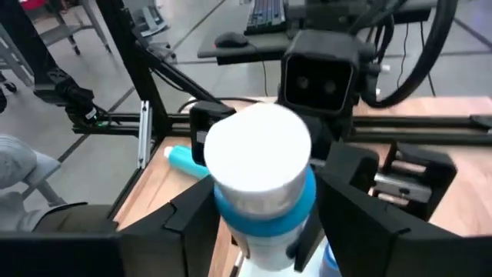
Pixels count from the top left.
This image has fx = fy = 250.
To aim at the white cap at pixel (258, 166), where should the TCP go, across and up or down? Use metres. Return JSON. Count right and up as positive. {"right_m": -0.007, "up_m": 0.026}
How far is the white cap at pixel (258, 166) from me, looking through this camera? Use metres. Return JSON. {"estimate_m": 0.065}
